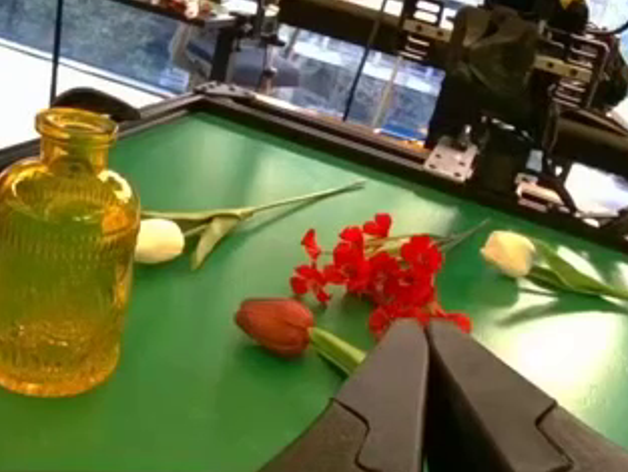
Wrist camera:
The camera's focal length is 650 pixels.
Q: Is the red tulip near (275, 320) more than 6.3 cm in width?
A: no
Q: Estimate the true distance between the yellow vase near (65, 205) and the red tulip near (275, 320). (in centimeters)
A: 14.1 cm
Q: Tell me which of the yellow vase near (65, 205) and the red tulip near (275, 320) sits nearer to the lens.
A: the yellow vase
